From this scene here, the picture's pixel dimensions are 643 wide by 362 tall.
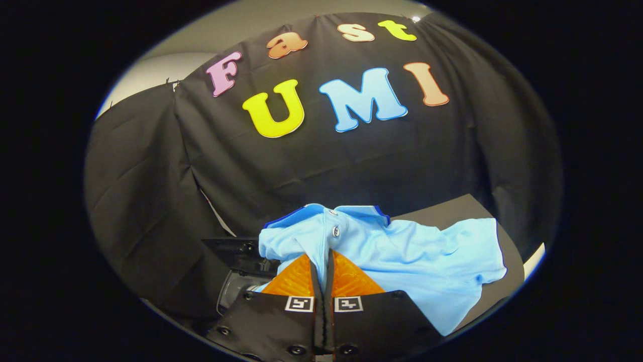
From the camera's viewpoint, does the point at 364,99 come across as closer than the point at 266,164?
Yes

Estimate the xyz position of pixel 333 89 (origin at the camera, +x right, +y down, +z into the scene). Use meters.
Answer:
(0.035, -0.537, 0.658)

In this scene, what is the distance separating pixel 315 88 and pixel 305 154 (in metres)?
0.397

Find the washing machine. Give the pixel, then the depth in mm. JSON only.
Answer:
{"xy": [236, 271], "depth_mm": 476}

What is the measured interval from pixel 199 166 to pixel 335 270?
41.48 inches

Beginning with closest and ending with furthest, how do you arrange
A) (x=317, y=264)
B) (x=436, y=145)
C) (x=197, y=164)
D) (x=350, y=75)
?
(x=317, y=264)
(x=350, y=75)
(x=436, y=145)
(x=197, y=164)

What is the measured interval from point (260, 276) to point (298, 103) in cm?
87.3

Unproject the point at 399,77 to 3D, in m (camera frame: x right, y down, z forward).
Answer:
(0.342, -0.594, 0.550)

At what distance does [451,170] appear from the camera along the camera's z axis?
2.324 ft

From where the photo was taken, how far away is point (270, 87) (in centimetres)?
68.0

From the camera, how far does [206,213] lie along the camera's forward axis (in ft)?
2.692

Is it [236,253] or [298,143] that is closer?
[236,253]

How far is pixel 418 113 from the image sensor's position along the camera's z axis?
61.7 cm

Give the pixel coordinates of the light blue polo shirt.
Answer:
(402, 252)

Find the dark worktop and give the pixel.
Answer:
(452, 208)

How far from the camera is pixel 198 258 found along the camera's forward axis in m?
0.673

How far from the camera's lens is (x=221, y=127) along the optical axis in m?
0.746

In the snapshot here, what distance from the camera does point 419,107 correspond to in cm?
60.1

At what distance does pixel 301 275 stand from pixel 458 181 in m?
1.004

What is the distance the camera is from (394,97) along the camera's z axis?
0.610m
